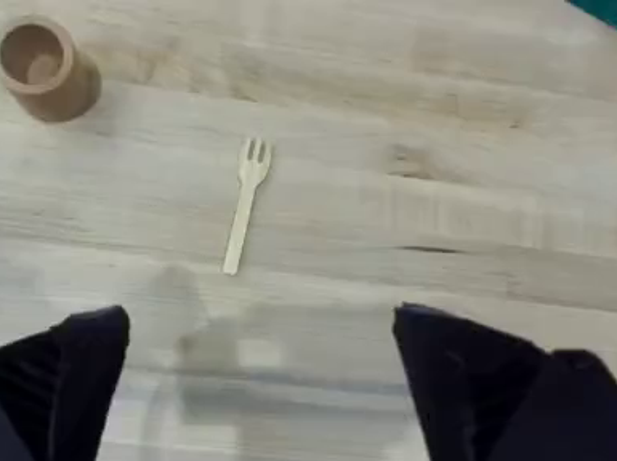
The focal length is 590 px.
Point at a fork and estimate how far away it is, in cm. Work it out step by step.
Location: (255, 154)
Edge pixels: (226, 272), (259, 140)
Apparent span = √((259 - 226)² + (272 - 140)²) = 136 px
Physical span ≈ 11.1 cm
Distance from the camera = focal length · physical span / apparent span = 590 · 11.1 / 136 = 48.2 cm
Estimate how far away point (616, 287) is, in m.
0.49
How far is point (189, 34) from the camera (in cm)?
47.9
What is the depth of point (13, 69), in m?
0.42
